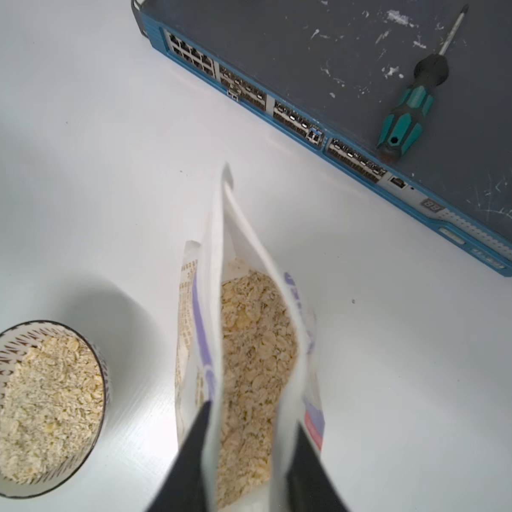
How much further along its pointing direction must the tool tip go to reach the level of the screwdriver seen at (x=401, y=132)? 184 millimeters
left or right for the screwdriver seen at (x=401, y=132) right
